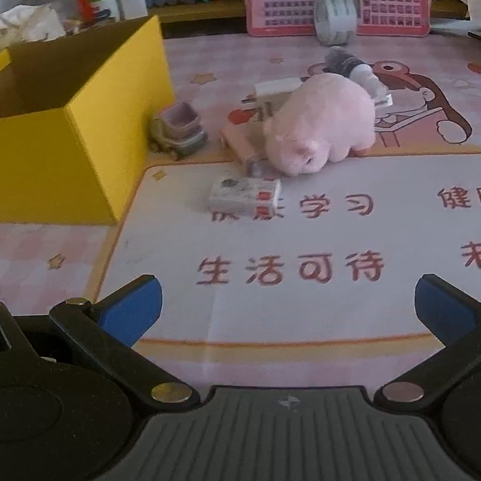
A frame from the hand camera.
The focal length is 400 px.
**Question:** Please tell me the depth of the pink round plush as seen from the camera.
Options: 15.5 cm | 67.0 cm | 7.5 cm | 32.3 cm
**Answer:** 32.3 cm

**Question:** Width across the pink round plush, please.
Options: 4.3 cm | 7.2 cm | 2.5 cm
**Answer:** 7.2 cm

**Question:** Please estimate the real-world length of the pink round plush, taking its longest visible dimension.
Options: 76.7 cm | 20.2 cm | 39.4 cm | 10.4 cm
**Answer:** 10.4 cm

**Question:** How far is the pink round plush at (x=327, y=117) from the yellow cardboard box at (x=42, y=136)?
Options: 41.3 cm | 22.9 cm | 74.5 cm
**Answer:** 22.9 cm

